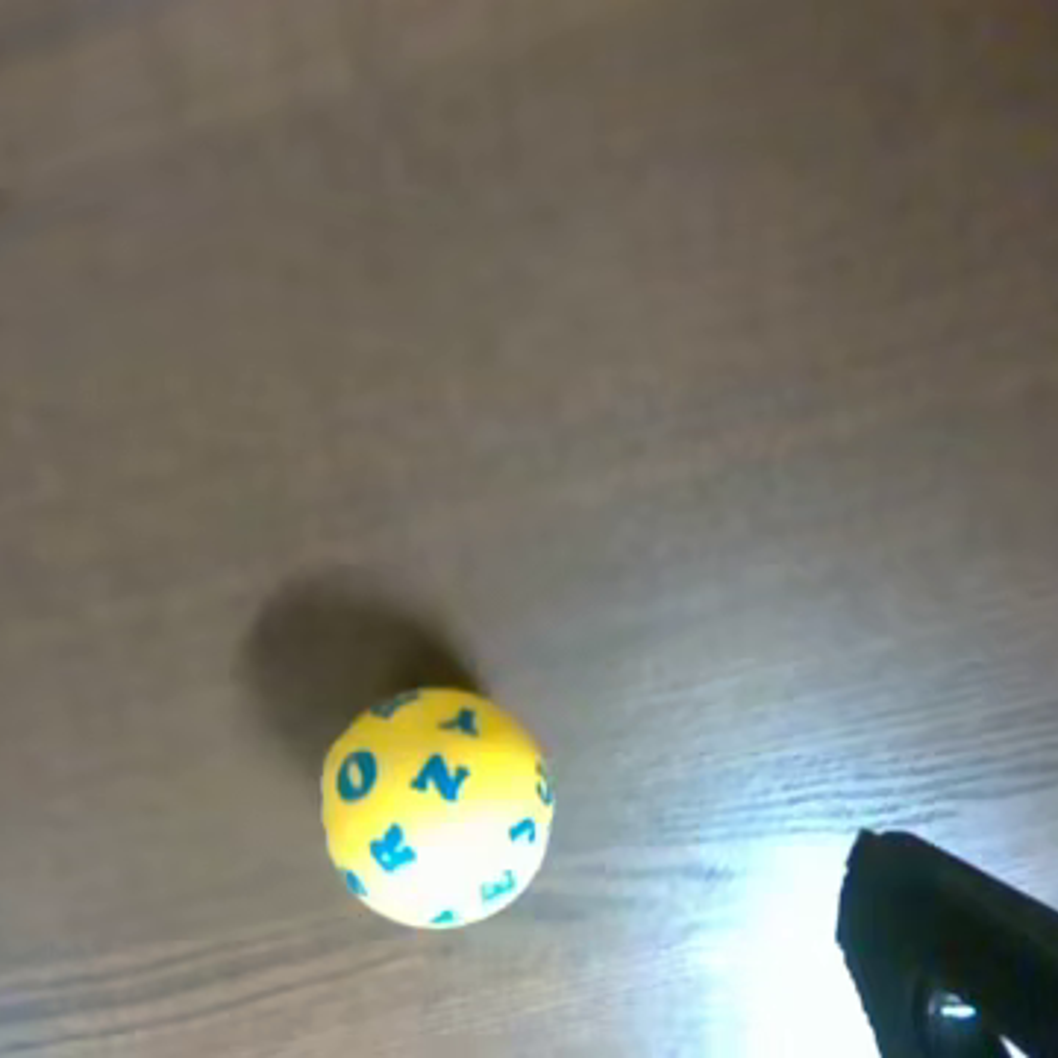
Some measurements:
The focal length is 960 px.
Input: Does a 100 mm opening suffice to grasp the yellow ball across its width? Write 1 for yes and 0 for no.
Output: 1
